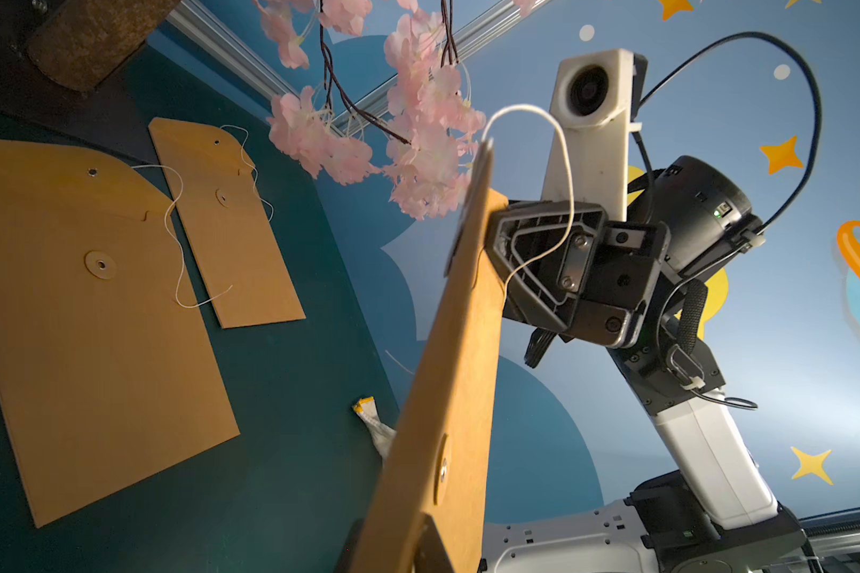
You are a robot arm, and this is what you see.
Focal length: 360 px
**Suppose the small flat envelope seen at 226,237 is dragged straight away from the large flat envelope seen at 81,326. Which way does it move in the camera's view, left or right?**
Right

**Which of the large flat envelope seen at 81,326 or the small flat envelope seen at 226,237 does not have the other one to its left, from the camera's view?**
The large flat envelope

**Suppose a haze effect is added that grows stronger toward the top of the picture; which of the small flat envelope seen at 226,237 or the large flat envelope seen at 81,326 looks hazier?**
The small flat envelope

